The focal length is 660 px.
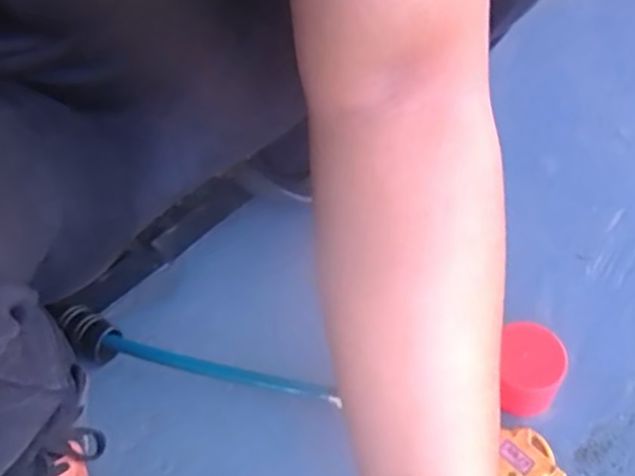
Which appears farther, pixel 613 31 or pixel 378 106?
pixel 613 31

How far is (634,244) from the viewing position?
2.174ft

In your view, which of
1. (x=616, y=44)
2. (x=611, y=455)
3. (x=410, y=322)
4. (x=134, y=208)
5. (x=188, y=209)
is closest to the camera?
(x=410, y=322)

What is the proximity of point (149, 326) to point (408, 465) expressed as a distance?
361 millimetres

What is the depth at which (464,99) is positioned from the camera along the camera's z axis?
0.313 meters

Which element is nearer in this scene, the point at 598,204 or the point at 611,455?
the point at 611,455

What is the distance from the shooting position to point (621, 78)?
2.731 ft

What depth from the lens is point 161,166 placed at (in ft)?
1.449

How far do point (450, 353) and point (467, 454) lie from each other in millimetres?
49

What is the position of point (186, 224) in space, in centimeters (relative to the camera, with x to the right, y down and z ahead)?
(-13.6, -1.4, 70.0)

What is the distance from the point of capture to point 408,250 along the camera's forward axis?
1.021 ft

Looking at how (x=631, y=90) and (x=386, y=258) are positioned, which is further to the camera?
(x=631, y=90)

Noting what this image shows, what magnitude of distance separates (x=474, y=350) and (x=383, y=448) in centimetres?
6.6

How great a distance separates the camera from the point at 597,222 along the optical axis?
68.3 cm

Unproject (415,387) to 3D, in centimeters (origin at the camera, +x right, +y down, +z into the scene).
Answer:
(4.7, 7.1, 30.9)

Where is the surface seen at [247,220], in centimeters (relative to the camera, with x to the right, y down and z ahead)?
(-7.3, -1.8, 69.9)

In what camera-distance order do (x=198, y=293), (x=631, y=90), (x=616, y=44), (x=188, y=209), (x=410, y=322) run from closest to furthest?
(x=410, y=322), (x=198, y=293), (x=188, y=209), (x=631, y=90), (x=616, y=44)

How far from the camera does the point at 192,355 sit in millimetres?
596

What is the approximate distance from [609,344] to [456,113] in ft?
1.254

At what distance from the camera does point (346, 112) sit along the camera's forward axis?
0.318 m

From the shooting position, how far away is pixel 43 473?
0.464 meters

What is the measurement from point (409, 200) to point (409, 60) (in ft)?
0.212

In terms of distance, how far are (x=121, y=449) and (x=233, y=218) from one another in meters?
0.257
